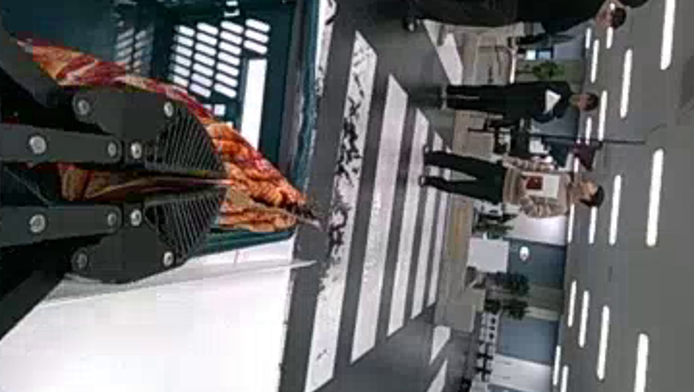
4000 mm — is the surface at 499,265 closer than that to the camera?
No
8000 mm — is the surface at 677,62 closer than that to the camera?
Yes
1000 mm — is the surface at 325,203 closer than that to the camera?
No
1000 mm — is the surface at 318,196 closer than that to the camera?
No
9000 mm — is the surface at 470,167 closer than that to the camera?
Yes
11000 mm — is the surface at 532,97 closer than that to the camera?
Yes
